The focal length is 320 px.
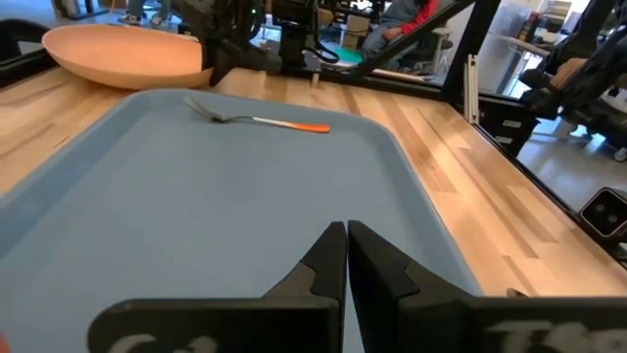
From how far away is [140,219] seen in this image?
261mm

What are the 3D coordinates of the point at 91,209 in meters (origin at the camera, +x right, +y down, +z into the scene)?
(-0.185, 0.024, 0.259)

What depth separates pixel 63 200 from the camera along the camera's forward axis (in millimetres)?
260

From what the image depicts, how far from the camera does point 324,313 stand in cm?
3.5

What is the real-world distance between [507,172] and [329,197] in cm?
31.3

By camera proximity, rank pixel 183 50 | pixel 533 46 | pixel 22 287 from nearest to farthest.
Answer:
1. pixel 22 287
2. pixel 183 50
3. pixel 533 46

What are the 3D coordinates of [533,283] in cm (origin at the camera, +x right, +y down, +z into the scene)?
(20.0, 9.6, 29.0)

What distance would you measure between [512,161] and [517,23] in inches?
159.07

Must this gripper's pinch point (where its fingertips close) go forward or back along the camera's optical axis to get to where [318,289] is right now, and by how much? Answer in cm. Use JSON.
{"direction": "back", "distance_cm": 4.8}

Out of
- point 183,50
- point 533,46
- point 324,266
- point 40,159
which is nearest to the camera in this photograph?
point 324,266

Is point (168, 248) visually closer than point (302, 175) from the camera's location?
Yes

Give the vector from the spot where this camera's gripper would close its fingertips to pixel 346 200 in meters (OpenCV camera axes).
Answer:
(0.021, 0.003, 0.229)

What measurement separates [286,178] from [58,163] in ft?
0.67

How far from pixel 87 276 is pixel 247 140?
232 millimetres

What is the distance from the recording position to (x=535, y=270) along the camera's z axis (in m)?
0.31

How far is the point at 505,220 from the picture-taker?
369 mm

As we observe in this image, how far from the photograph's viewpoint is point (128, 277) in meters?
0.22

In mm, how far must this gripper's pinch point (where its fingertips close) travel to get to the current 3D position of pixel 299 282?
48

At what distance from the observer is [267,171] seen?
13.97 inches

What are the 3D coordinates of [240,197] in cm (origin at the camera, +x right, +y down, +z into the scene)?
(-7.4, 1.7, 30.9)

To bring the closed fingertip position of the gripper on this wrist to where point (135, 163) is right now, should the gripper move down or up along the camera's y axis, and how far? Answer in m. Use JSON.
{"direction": "up", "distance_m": 0.036}

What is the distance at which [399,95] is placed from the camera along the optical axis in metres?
0.70

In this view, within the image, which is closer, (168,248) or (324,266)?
(324,266)

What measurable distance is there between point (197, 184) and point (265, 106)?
0.604 feet

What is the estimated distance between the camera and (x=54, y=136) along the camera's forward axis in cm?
33.4

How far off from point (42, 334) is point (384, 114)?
1.751 feet

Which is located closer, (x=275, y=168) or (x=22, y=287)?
(x=22, y=287)
